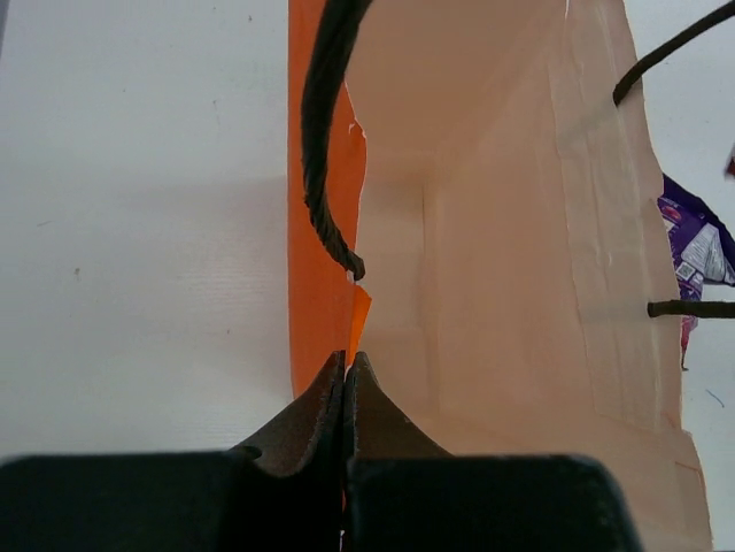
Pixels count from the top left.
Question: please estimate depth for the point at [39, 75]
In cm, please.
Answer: I'd estimate 37.6cm.

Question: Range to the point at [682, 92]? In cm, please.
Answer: Depth: 47.1cm.

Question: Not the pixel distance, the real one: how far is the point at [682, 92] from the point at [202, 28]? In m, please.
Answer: Roughly 0.490m in a straight line.

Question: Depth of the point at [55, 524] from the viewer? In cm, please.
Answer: Looks like 3.1cm.

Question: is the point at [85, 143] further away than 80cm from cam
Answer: no

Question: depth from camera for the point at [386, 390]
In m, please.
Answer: Approximately 0.371m.

